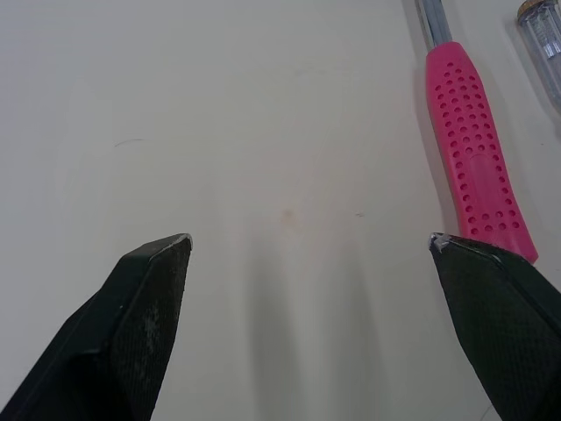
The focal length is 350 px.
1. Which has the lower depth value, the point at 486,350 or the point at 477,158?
The point at 486,350 is closest.
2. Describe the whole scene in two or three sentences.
A mostly empty, pale surface with a few faint marks is seen from above, with two dark gripper fingers reaching in from the bottom corners. On the right lies a pink handle attached to a metal shaft, partly hidden by the right finger. A clear, glass-like object with a brownish end is partly visible in the top right corner.
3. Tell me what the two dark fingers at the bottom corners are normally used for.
Gripping and picking up objects
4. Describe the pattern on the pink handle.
Rows of small round dots
